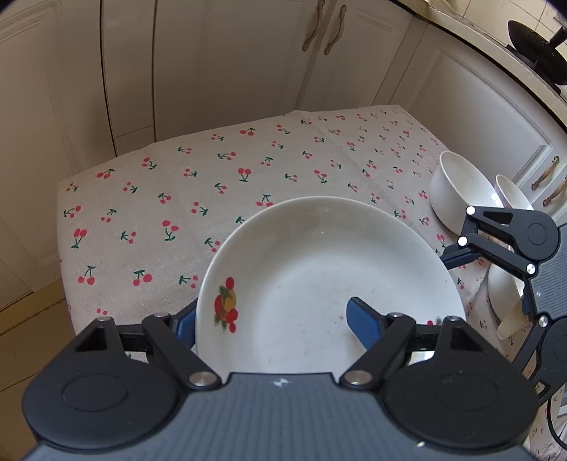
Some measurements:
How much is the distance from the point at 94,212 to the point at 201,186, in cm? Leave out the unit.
9.1
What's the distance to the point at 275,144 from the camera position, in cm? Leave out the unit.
25.9
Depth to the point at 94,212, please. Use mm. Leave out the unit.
166
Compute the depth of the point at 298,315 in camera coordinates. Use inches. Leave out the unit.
6.2
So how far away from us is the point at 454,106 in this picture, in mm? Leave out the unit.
607
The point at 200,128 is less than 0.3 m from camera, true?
nope
